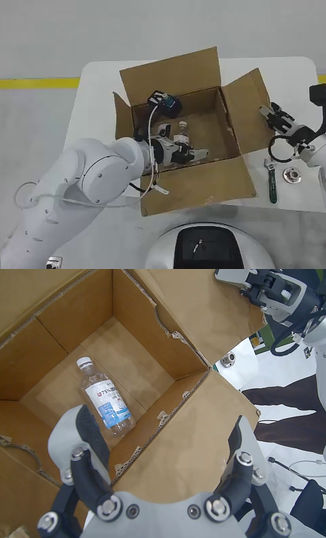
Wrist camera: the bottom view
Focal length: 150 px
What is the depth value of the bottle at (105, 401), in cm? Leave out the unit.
27.9

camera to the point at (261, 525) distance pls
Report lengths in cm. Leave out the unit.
6.1

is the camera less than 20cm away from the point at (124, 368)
No

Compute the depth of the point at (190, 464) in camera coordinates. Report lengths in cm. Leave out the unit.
21.3

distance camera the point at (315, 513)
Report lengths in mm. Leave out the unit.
906

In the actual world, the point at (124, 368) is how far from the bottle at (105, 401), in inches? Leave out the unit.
4.8

